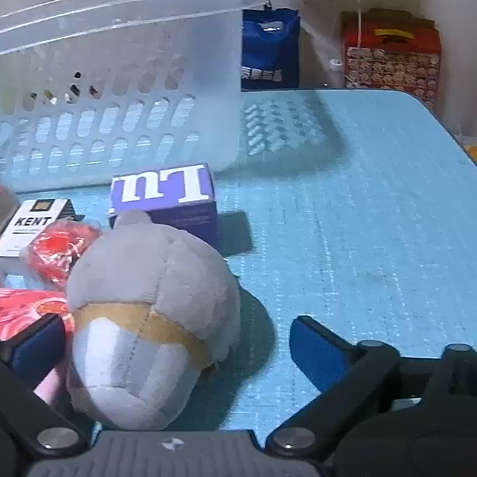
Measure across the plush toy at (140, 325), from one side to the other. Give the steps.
Actual size ≈ 6.0 cm
Edge pixels: (72, 269), (199, 373)
Apparent size = √((199 − 72)² + (373 − 269)²) = 164 px
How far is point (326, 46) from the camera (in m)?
0.906
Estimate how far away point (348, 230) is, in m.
0.219
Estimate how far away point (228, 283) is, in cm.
14.7
